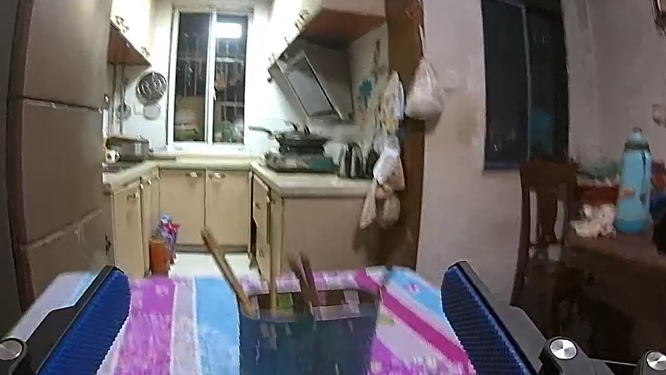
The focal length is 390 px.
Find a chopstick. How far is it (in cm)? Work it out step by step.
Position in the image: (212, 245)
Edges: (203, 230), (253, 318)
Size in pixels = √((253 − 203)² + (318 − 230)²) = 101 px
True size ≈ 9.9 cm
Distance = focal length × true size / size in pixels = 390 × 9.9 / 101 = 38.2 cm
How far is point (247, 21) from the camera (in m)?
3.78
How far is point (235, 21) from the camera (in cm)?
376.5
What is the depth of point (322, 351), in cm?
35.5
